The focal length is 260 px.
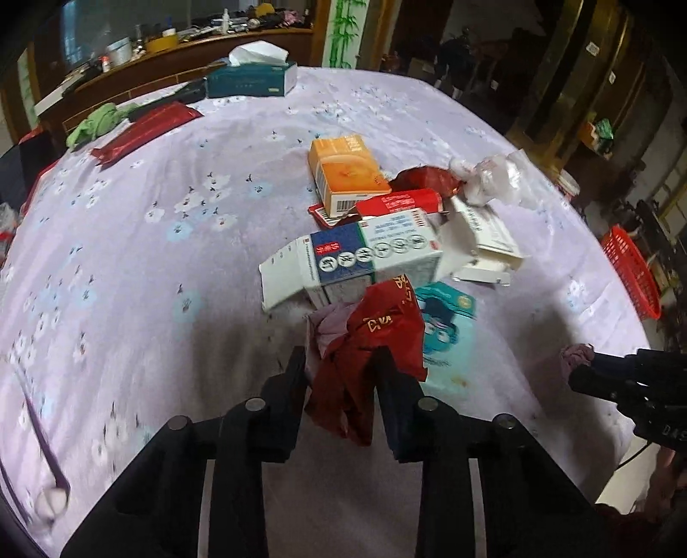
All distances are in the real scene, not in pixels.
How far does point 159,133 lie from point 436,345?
41.0cm

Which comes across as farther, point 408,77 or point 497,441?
point 408,77

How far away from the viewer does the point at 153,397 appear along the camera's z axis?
117 mm

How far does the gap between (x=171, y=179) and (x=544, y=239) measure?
0.422m

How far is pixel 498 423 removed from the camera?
0.064 metres

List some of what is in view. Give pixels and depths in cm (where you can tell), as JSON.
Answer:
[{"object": "crumpled red wrapper", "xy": [374, 339], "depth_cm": 11.8}, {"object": "pale pink scrap", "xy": [329, 326], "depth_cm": 11.9}, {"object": "orange box", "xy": [346, 172], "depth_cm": 19.2}, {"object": "red basket", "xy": [629, 271]}, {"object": "blue-and-white carton", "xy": [365, 258], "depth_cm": 13.6}]

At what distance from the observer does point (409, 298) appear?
12.9 centimetres

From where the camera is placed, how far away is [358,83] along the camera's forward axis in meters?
0.441

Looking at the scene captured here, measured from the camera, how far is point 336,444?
4.86 inches

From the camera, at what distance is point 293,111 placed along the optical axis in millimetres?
315

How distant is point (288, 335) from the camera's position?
15.3 cm

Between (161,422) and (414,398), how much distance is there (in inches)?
5.45

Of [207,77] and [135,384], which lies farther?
[207,77]

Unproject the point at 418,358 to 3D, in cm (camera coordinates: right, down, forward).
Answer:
(3.7, 3.6, 12.2)

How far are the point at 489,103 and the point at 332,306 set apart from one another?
3.383m

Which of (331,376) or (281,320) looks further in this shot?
(281,320)

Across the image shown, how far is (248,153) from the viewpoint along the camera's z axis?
9.62 inches

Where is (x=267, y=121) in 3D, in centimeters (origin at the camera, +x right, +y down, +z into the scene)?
(-9.8, -21.7, 29.0)
